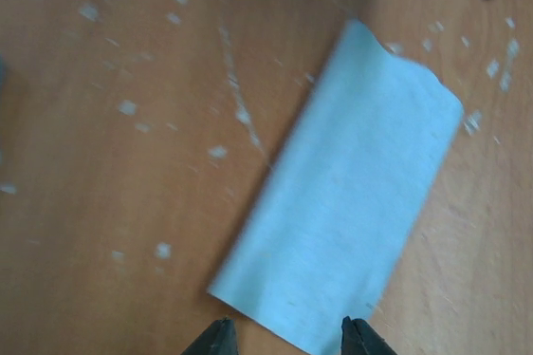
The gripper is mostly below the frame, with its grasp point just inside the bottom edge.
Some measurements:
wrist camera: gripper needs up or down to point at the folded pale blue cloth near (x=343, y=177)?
In image space, the end effector points at the folded pale blue cloth near (x=343, y=177) after moving up.
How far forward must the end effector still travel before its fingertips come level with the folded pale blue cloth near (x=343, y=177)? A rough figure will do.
Projected onto the approach axis, the distance from the fingertips to the folded pale blue cloth near (x=343, y=177) comes to 8 cm.
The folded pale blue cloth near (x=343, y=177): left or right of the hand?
To line up with the folded pale blue cloth near (x=343, y=177), the gripper must shift right.
